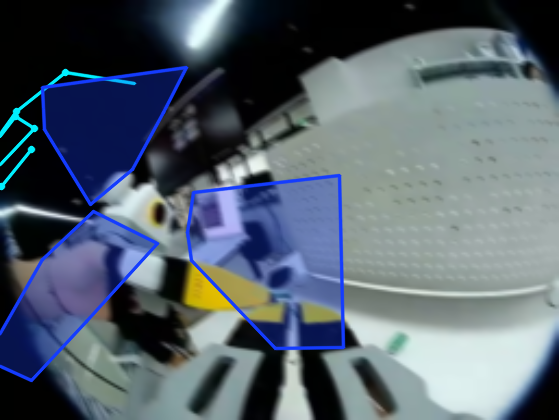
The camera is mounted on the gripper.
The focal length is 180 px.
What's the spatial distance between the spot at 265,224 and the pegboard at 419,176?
261 cm

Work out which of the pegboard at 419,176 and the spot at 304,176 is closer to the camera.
the pegboard at 419,176

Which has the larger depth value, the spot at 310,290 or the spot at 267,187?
the spot at 267,187

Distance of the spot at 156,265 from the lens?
9 cm

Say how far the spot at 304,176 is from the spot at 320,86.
290 cm

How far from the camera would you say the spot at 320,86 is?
245 cm

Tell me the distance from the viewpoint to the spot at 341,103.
241 cm

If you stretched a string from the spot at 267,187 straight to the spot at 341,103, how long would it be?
180 cm

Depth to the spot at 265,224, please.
276 cm

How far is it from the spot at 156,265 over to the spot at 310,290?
43 cm

